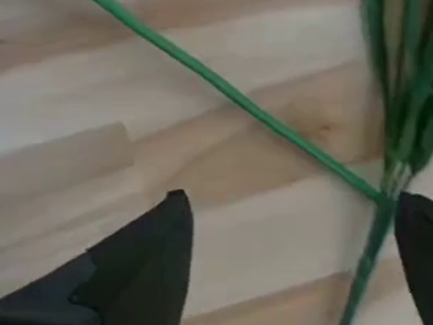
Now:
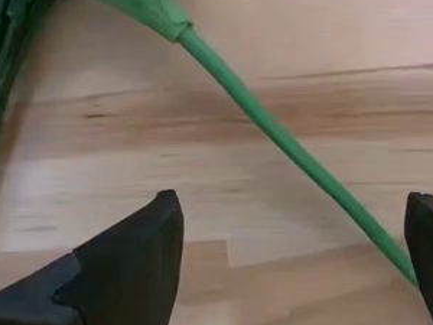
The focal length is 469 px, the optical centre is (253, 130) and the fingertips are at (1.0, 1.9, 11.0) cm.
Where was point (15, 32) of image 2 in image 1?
out of view
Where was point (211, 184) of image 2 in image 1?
[104, 81]
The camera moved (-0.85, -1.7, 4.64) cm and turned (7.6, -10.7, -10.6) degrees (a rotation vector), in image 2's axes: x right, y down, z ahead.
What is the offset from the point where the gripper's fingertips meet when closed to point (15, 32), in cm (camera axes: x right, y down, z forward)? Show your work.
Same point in image 1: out of view, so can't triangulate
Depth by eye ≈ 12.8 cm
Right of the camera = (x − centre x) × depth ÷ focal length = (15 − 253) × 12.8 ÷ 469 = -6.5 cm
Down from the camera = (y − centre y) × depth ÷ focal length = (32 − 130) × 12.8 ÷ 469 = -2.7 cm
From the fingertips = (right, down, depth) − fingertips = (-6.5, -2.7, 12.8) − (1.0, 1.9, 11.0) = (-7.5, -4.6, 1.8) cm
Would closing now pinch that exact spot? no
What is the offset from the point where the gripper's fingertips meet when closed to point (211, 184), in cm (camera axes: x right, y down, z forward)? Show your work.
Same point in image 1: (104, 81)
Lens distortion: small
With the camera's turn undone = (104, 81) rotated by (-7.6, 10.7, 10.6) degrees = (202, 126)
Disparity in y = 126 − 184 = -58 px
Pixels from centre = 126 − 130 = -4 px
Depth = (focal length × move down − pixels from centre × move ahead) ÷ disparity = (469 × (-1.7) − (-4) × 4.64) ÷ (-58) = (-797.3 − (-18.56)) ÷ (-58) = -778.74 ÷ (-58) = 13.4 cm
Right of the camera = (x − centre x) × depth ÷ focal length = (211 − 253) × 13.4 ÷ 469 = -1.2 cm
Down from the camera = (y − centre y) × depth ÷ focal length = (184 − 130) × 13.4 ÷ 469 = 1.5 cm
From the fingertips = (right, down, depth) − fingertips = (-1.2, 1.5, 13.4) − (1.0, 1.9, 11.0) = (-2.2, -0.4, 2.4) cm
Would closing now pinch that exact spot? no
